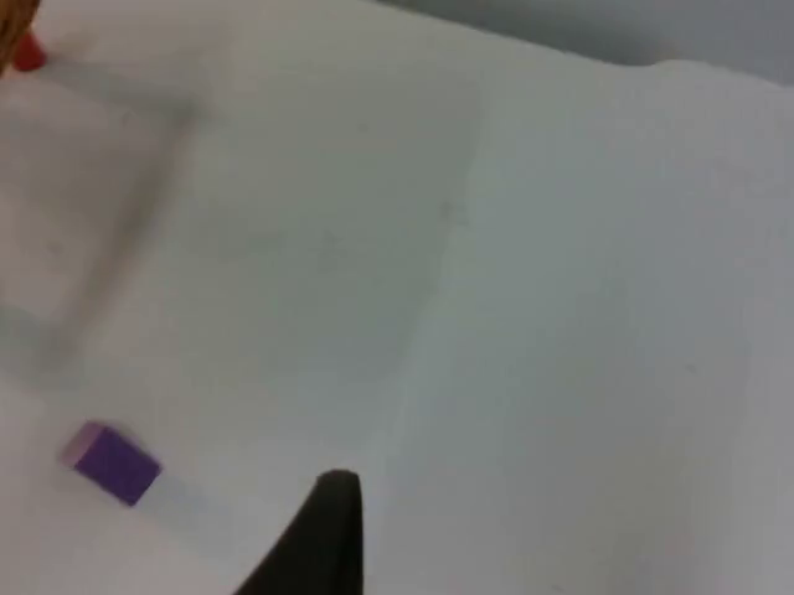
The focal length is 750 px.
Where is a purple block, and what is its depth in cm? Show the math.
Pixel: (101, 453)
Endpoints: (75, 436), (149, 486)
Span in pixels = √((149 - 75)² + (486 - 436)²) = 89 px
Physical span ≈ 5.6 cm
Depth = focal length · physical span / span in pixels = 750 · 5.6 / 89 = 47.2 cm
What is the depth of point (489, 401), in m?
0.470
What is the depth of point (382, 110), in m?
0.600
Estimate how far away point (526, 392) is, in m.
0.473
